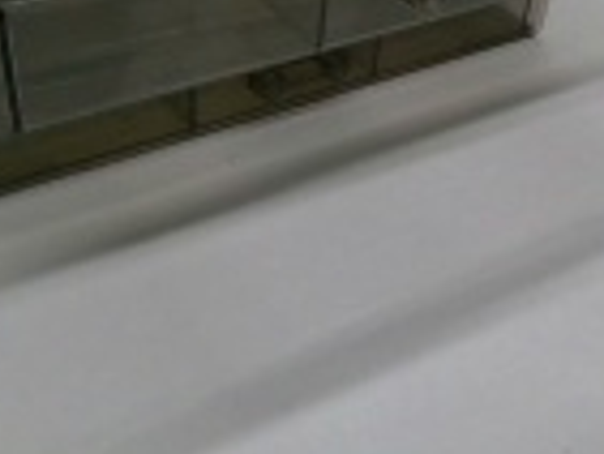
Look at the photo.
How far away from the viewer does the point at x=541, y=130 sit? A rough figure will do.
12 in
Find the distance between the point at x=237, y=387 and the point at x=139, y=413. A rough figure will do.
1 in
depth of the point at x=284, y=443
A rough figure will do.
9 in
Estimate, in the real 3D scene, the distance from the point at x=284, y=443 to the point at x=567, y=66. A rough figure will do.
8 in
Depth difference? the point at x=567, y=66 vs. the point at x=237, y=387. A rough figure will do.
5 in
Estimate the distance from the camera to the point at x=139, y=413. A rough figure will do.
9 in
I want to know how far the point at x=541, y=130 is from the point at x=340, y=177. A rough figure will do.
3 in
